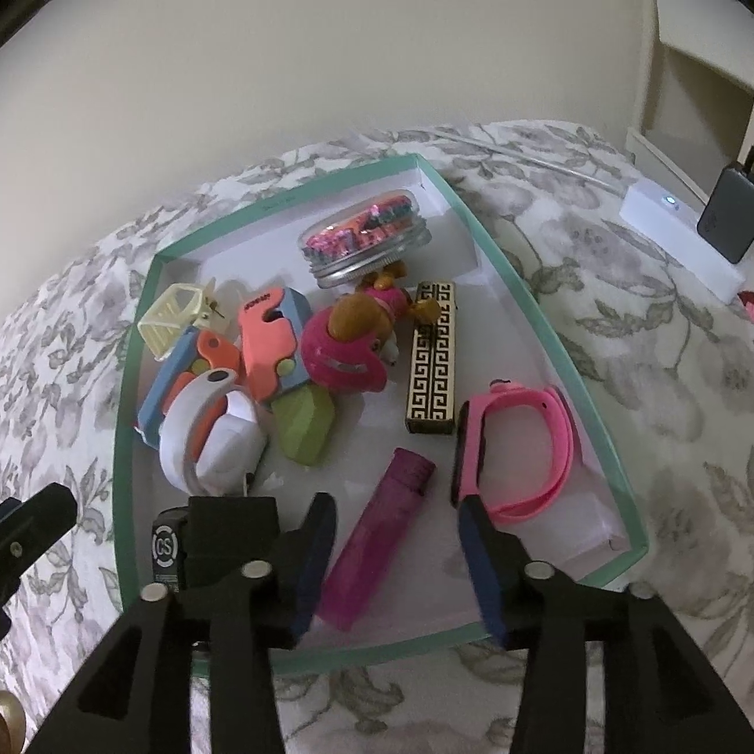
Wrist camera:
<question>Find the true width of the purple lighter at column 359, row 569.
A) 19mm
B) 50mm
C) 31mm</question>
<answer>A</answer>
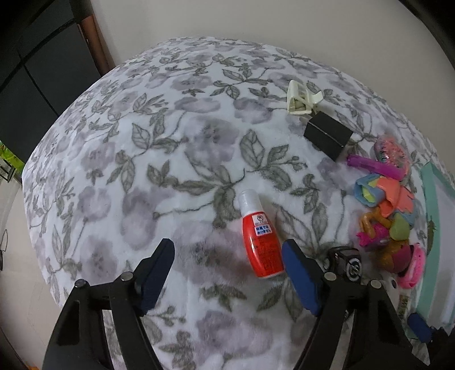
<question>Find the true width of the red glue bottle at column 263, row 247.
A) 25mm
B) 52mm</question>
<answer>A</answer>
